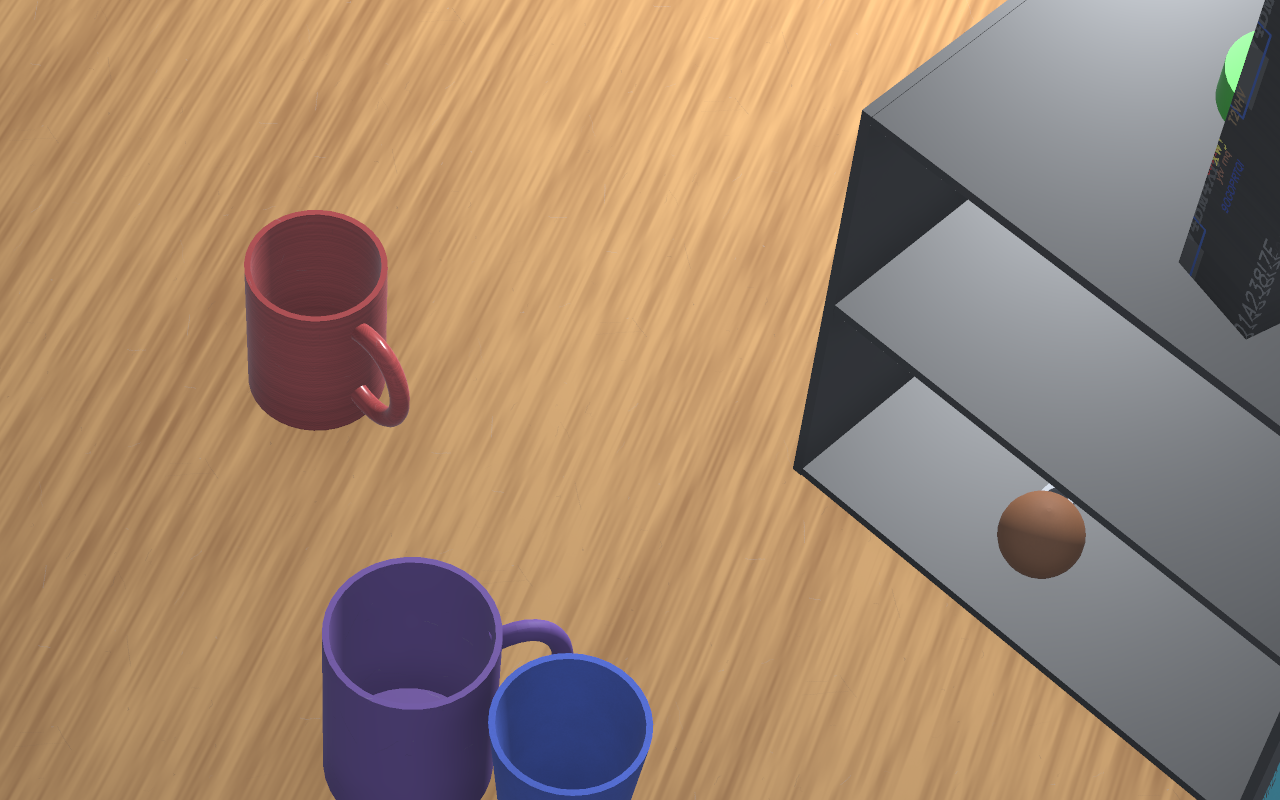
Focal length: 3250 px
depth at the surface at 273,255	1.60m
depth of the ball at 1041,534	1.56m
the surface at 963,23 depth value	1.82m
